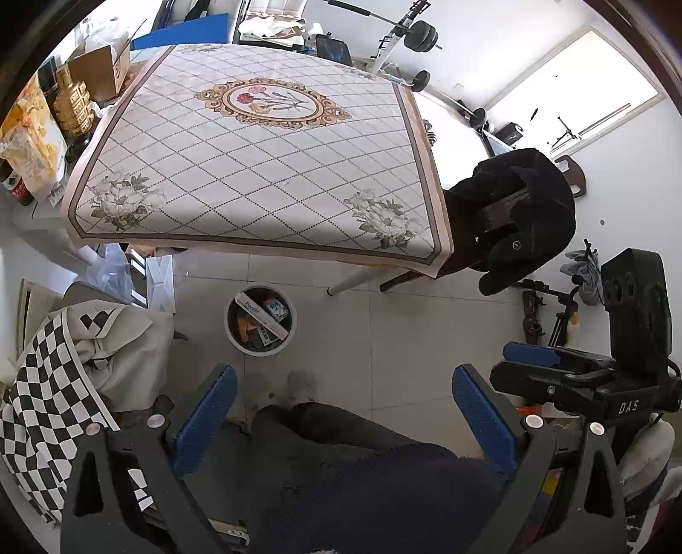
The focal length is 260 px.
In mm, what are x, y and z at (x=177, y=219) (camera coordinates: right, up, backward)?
(-284, 119, -367)

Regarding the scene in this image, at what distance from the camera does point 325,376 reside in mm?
1132

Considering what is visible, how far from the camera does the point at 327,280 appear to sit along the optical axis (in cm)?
125.2

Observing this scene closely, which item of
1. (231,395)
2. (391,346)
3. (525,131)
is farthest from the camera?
(525,131)

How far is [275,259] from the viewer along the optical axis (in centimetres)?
117.8

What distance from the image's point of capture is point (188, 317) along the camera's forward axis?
0.968m

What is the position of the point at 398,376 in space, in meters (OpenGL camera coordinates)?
(0.285, -0.448, -1.266)

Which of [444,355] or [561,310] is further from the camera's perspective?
[561,310]

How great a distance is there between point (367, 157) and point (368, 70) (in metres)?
2.322

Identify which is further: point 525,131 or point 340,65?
point 525,131

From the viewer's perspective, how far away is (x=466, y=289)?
1.610 meters

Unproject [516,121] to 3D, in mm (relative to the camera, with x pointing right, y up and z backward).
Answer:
(2305, 2227, -2323)

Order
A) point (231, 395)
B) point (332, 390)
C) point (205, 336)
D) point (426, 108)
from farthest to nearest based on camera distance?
point (426, 108), point (332, 390), point (205, 336), point (231, 395)

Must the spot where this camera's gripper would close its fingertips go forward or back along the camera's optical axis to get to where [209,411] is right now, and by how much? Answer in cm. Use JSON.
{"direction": "back", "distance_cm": 5.5}

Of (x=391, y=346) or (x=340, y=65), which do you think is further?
(x=391, y=346)

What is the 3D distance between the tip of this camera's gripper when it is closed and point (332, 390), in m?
1.084

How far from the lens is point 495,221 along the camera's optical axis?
40.30 inches

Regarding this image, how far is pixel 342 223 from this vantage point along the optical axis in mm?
476

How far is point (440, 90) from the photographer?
88.25 inches

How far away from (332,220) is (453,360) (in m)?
1.315

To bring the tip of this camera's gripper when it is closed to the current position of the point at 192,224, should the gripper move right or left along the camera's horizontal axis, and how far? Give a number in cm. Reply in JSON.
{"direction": "left", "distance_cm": 25.8}

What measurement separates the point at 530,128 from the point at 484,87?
0.978 meters

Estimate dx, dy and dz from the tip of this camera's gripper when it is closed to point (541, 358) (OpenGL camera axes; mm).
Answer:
(175, -26, -43)

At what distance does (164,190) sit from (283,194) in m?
0.226

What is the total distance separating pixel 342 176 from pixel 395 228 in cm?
15.6

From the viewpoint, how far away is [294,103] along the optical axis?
0.511m

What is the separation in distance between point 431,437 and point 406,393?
0.343m
